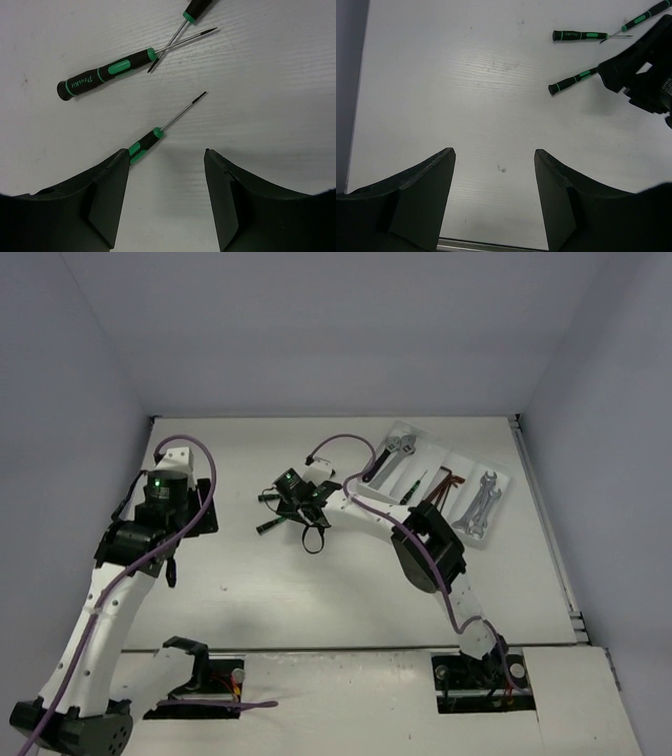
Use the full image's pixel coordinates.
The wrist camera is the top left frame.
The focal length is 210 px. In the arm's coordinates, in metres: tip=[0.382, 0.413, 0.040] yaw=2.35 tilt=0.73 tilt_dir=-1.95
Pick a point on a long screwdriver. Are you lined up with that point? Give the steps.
Long screwdriver: at (105, 73)
Going straight down, the gripper lands at: (177, 144)
Gap right in the picture ≈ -0.056 m
Gap up in the picture ≈ 0.058 m
Picture right, in the arm's axes = (cos(yaw), sin(yaw)) = (cos(2.35), sin(2.35)) = (-0.703, 0.711)
Picture up, in the arm's axes = (-sin(yaw), cos(yaw)) = (-0.711, -0.703)
Move = gap right × picture right + gap up × picture up = -0.056 × (-0.703, 0.711) + 0.058 × (-0.711, -0.703) = (-0.002, -0.081) m
New position = tip + move = (0.382, 0.413) + (-0.002, -0.081) = (0.380, 0.332) m
Distance to move = √((-0.002)² + (-0.081)²) = 0.081 m
Lined up (within 0.02 m)? 0.081 ≥ 0.02, so no
